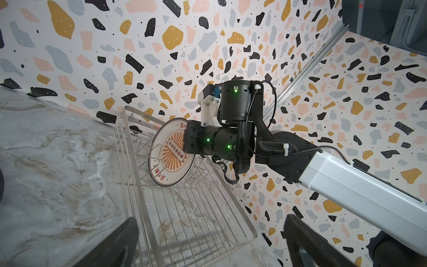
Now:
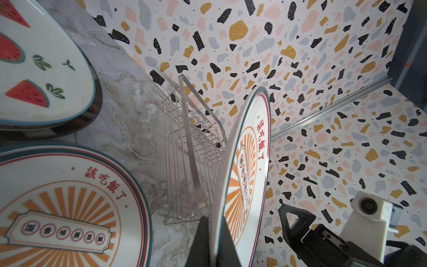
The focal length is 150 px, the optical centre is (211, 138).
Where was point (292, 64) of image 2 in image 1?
[244, 49]
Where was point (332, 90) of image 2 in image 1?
[295, 58]
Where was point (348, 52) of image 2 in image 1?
[296, 16]
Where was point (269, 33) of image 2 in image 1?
[206, 27]
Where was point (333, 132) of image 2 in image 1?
[312, 99]
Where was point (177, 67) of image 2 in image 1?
[123, 98]
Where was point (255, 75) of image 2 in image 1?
[211, 74]
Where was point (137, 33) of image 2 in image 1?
[61, 81]
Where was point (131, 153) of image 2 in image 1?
[74, 230]
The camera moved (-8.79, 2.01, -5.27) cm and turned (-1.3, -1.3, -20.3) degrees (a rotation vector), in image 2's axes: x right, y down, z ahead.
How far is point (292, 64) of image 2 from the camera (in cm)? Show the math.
Match in image 1: (244, 49)
Lens distortion: small, but non-square pixels can throw off triangulation
Depth ≈ 63.0 cm
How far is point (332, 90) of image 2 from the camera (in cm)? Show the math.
Match in image 1: (295, 58)
Lens distortion: small
Corrected for the turn = (295, 58) rotated by (1.3, 1.3, 20.3) degrees = (324, 88)
Parallax in x = 324 - 332 = -8 px, too small to triangulate
Depth ≈ 78.4 cm
